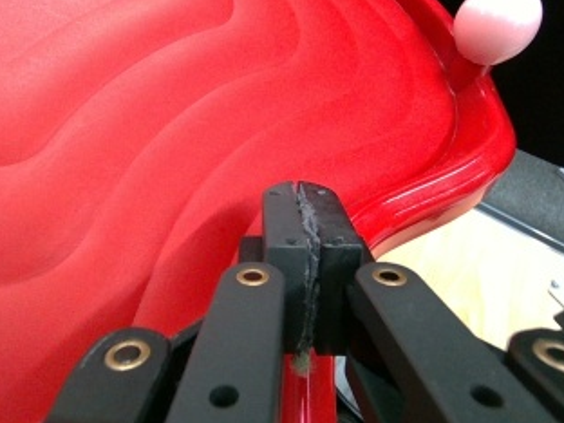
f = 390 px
Is distance camera to pixel (x=273, y=149) smaller than 0.2m?
Yep
From the camera's viewpoint, is pixel (x=138, y=96) closer in than pixel (x=516, y=308)?
Yep
What's the as-the-crow-flies distance from pixel (x=241, y=152) to pixel (x=447, y=196)?
0.075m
Please compute the straight-line distance between pixel (x=138, y=96) and pixel (x=273, y=149).
0.047m
Please report the distance between the lens and pixel (x=241, y=152).
0.130m
For this image, is pixel (x=447, y=196) less than 0.1m away from the camera?
Nope
